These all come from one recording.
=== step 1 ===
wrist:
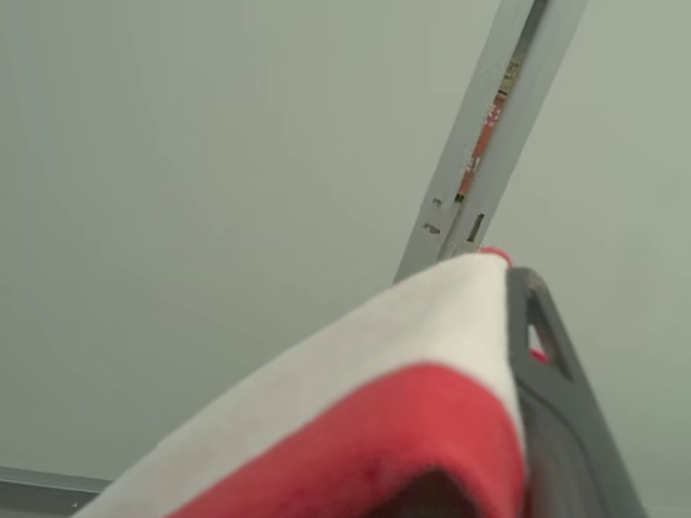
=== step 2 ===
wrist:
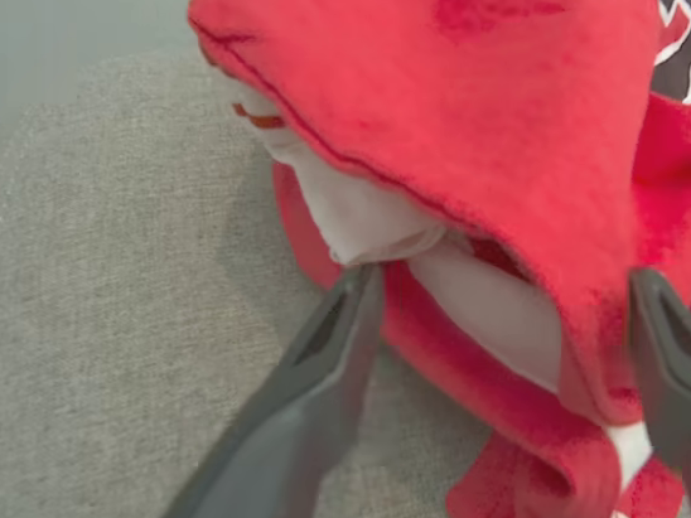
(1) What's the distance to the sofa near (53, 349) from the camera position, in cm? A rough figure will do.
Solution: 18
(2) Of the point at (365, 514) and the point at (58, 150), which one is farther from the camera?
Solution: point at (58, 150)
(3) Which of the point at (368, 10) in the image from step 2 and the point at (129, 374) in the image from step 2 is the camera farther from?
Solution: point at (129, 374) in the image from step 2
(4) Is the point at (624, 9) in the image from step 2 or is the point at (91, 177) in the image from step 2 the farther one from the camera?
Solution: point at (91, 177) in the image from step 2
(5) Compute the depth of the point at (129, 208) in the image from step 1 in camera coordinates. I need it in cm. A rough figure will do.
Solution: 66
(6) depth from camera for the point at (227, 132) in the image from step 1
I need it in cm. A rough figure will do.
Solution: 64
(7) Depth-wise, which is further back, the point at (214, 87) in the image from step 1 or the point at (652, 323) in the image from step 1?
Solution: point at (652, 323) in the image from step 1
